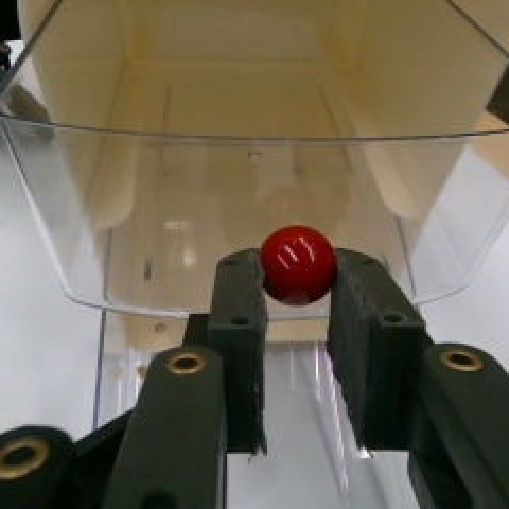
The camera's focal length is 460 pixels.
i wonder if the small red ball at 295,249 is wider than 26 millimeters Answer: No.
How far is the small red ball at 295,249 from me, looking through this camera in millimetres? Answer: Approx. 97 millimeters.
